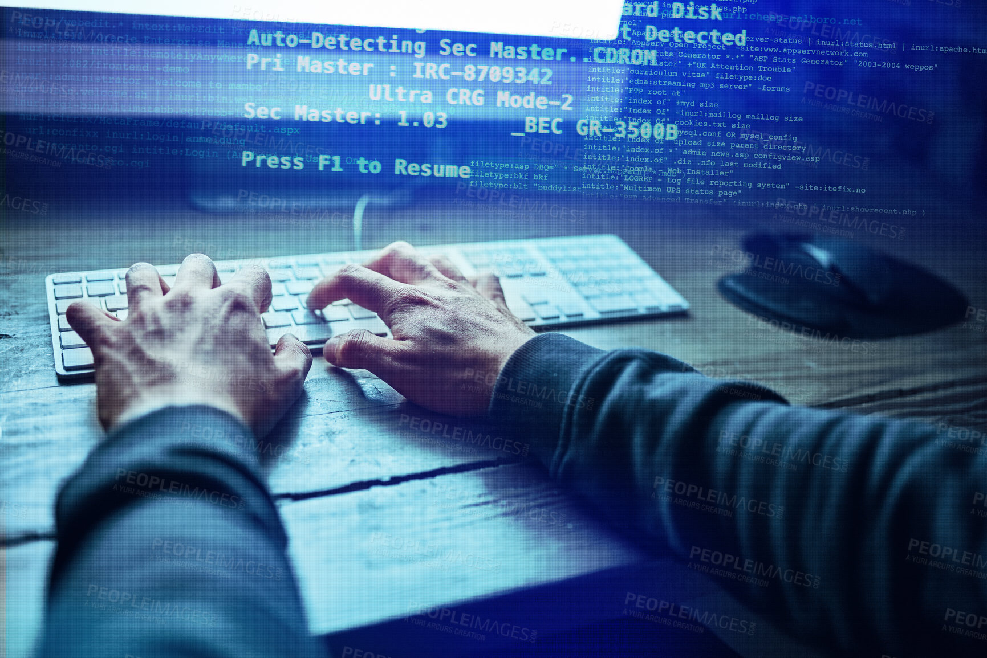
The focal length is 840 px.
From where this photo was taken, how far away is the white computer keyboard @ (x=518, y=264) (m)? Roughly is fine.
Approximately 0.57 m.

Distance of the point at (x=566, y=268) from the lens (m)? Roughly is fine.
Approximately 0.58 m.

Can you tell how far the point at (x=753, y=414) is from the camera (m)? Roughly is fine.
Approximately 0.40 m.

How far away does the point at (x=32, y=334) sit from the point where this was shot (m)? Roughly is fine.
Approximately 0.47 m.

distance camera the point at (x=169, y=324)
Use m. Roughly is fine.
Approximately 0.43 m.

